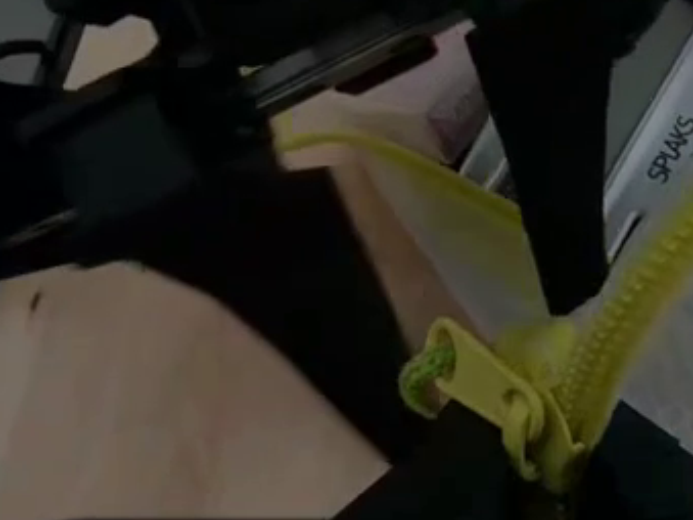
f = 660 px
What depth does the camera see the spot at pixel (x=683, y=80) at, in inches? Approx. 7.7 inches
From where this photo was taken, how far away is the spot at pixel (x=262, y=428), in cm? Approx. 20.9 centimeters
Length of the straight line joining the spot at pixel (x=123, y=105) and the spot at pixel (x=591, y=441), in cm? Approx. 8.0 centimeters
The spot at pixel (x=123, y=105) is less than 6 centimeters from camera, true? No
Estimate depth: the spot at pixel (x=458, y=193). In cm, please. Approx. 21.1 centimeters
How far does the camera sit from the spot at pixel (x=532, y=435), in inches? Approx. 3.1 inches
